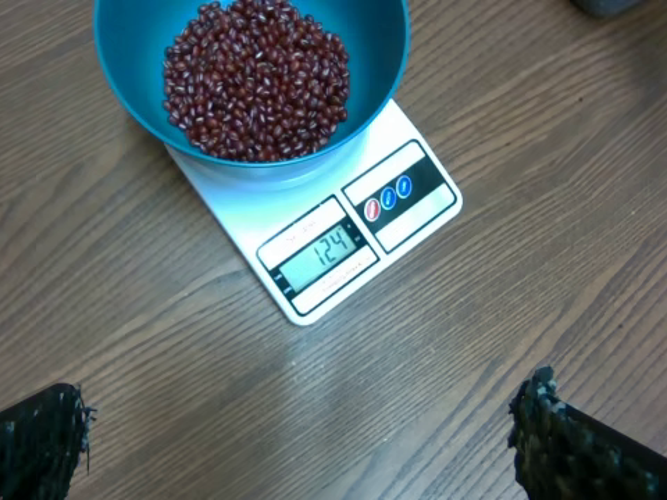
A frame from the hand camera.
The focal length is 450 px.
How far into the scene is the blue bowl near column 122, row 63, counting from the camera, in centimeters?
23.9
Is the separation between the display near column 334, row 250 and the camera under 52 cm?
yes
Tell me the distance from the camera to the scale near column 421, row 210. Answer in centimeters.
32.1
Give me the range from the camera to the spot at pixel column 227, row 403. Answer in centimeters.
29.4
Looking at this photo, what's the depth of the spot at pixel column 364, row 100, in centimeters?
28.1
Need the closer of the spot at pixel column 453, row 310 and the spot at pixel column 139, row 61 to the camera.
spot at pixel column 139, row 61
Is the camera more than 40 cm away from the spot at pixel column 192, row 177?
no
How far does the spot at pixel column 284, row 197 lie from the point of view of this shot, in centimeters?
30.2
